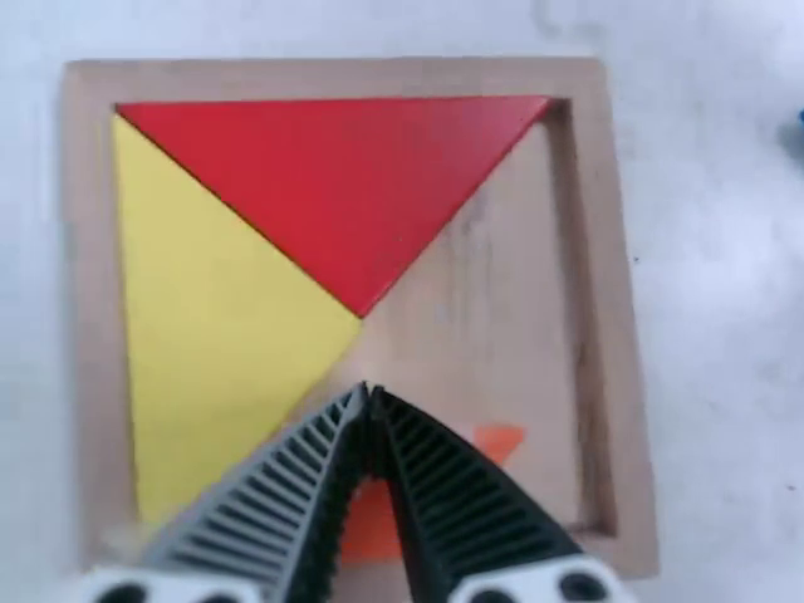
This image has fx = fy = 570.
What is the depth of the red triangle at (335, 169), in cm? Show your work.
Actual size ≈ 4.5 cm
Edges: (334, 100), (338, 298)
Apparent size = √((338 − 334)² + (298 − 100)²) = 198 px
Distance = focal length × actual size / apparent size = 570 × 4.5 / 198 = 13.0 cm
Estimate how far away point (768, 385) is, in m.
0.143
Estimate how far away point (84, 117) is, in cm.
12.4
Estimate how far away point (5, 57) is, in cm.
12.8
